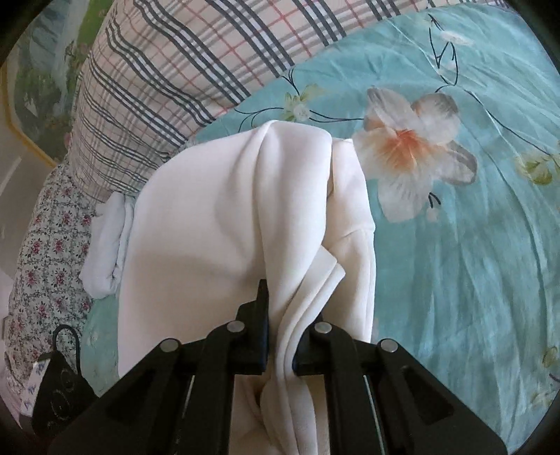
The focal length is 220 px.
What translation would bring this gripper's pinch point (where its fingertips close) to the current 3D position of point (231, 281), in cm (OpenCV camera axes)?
(-3.0, -0.5, 0.1)

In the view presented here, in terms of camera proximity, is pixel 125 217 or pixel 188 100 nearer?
pixel 188 100

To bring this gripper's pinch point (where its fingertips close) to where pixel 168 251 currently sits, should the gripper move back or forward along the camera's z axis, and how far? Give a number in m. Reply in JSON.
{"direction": "forward", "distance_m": 0.027}

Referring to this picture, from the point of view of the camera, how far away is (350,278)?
0.097 m

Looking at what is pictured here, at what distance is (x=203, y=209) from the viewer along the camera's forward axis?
0.157 m

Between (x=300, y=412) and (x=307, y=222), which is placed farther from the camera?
(x=307, y=222)

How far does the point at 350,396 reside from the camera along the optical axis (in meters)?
0.045

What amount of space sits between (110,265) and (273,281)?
1.985 feet

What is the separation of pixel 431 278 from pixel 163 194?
21.1cm

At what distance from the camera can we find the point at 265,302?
0.094 meters

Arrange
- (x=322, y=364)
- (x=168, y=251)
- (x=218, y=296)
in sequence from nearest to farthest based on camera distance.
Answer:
(x=322, y=364), (x=218, y=296), (x=168, y=251)

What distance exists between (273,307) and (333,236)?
0.048 metres

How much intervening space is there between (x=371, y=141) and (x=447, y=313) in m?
0.122

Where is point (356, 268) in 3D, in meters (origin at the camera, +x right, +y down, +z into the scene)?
(0.037, 0.018, 0.097)

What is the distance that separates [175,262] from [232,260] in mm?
53

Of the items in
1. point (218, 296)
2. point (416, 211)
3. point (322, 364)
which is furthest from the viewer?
point (218, 296)

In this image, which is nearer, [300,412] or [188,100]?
[300,412]

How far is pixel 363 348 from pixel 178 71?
0.358 metres

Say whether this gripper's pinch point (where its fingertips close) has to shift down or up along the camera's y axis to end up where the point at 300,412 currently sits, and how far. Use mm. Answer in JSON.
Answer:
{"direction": "down", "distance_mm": 40}

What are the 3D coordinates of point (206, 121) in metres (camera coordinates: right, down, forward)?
(-0.115, -0.180, 0.306)

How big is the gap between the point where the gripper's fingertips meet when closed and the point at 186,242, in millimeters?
79

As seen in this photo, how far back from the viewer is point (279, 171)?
128 millimetres

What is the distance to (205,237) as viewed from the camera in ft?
0.481

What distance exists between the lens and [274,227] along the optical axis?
112 millimetres

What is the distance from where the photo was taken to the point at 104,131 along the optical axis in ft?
1.044

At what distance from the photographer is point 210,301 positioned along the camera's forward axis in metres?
0.131

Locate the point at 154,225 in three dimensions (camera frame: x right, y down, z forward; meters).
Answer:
(-0.109, -0.006, 0.170)
